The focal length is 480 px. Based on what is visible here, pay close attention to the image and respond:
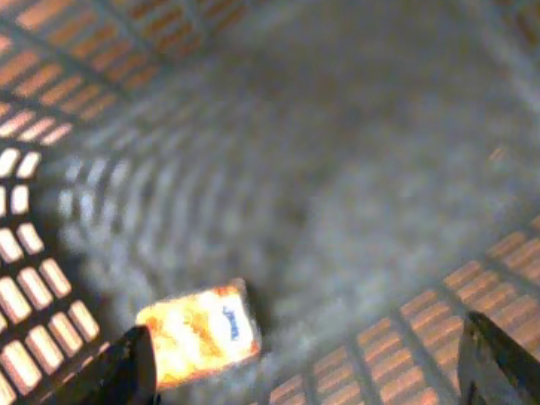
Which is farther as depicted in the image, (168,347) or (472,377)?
(168,347)

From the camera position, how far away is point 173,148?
355 millimetres

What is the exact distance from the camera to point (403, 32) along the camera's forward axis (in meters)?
0.34

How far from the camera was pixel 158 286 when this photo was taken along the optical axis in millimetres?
362

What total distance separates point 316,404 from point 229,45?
247 millimetres

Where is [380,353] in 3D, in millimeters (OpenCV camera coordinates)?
(70, 96, 308)

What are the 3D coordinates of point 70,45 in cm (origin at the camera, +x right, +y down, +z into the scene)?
(-10.1, -8.0, 24.7)

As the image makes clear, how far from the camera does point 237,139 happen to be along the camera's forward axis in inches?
13.87

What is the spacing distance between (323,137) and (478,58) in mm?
126

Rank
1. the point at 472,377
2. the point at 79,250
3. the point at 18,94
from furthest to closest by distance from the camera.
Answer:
1. the point at 79,250
2. the point at 18,94
3. the point at 472,377

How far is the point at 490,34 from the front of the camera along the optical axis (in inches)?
13.13

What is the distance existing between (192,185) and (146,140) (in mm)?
47

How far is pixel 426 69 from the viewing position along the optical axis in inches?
13.41

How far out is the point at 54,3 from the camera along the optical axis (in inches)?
8.36

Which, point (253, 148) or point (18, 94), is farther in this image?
point (253, 148)

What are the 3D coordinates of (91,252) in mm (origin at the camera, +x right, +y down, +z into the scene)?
(-130, 36, 362)

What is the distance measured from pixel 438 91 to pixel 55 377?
1.023 feet

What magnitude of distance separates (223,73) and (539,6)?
0.700 feet

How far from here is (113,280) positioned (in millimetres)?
363

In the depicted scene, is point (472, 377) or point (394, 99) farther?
point (394, 99)

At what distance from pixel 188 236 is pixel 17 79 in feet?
0.51

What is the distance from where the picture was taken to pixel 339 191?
0.35m

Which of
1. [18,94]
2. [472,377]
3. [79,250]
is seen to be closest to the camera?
[472,377]
